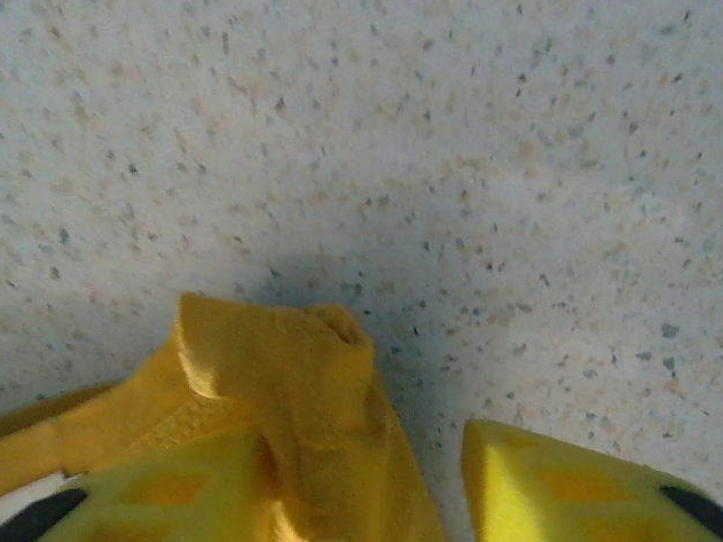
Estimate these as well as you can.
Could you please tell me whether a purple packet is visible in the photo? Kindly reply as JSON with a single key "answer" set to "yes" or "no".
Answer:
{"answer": "no"}
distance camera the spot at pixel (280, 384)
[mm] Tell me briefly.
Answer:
Somewhere near 91 mm.
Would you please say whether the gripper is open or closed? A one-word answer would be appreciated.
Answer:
Open
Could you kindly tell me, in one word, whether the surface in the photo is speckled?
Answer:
Yes
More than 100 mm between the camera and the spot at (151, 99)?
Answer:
yes
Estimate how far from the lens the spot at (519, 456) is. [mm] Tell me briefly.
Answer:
The depth is 72 mm.
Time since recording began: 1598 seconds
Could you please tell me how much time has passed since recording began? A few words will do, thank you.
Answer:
1598 seconds
